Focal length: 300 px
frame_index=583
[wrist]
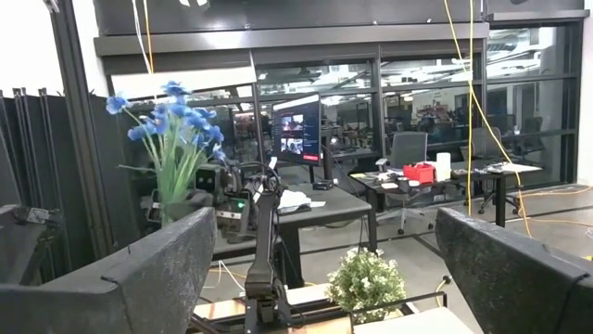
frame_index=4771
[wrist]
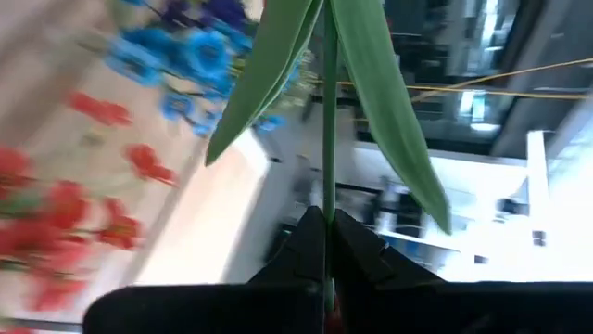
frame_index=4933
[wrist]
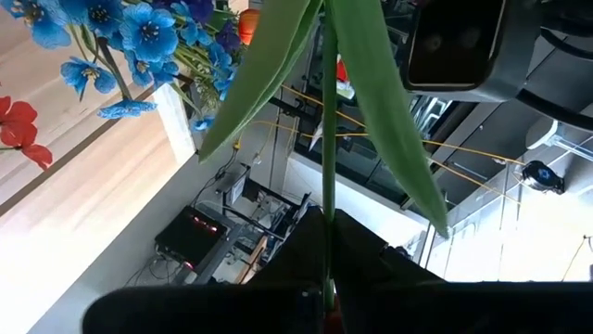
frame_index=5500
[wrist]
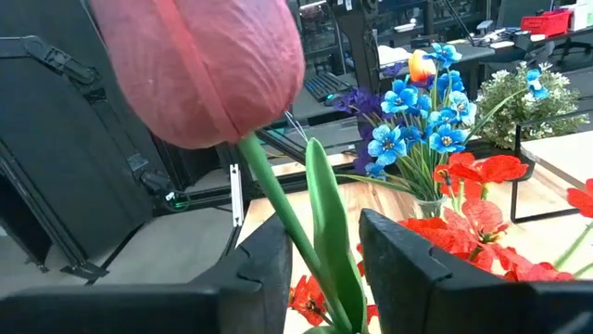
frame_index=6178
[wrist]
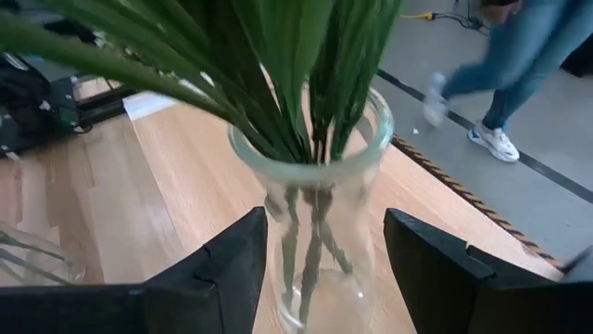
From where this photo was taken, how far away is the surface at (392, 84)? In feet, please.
approximately 7.0 feet
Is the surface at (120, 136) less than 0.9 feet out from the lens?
no
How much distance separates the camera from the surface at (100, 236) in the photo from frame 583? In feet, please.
approximately 2.2 feet
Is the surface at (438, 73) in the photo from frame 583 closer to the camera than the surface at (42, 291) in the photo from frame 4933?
no
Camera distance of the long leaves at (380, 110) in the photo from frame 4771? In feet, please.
approximately 0.3 feet
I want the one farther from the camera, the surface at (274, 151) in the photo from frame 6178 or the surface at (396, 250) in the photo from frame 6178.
the surface at (396, 250) in the photo from frame 6178
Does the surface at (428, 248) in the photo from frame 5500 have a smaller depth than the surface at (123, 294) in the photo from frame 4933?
no
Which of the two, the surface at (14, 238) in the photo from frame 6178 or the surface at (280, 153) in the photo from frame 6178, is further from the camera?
the surface at (14, 238) in the photo from frame 6178
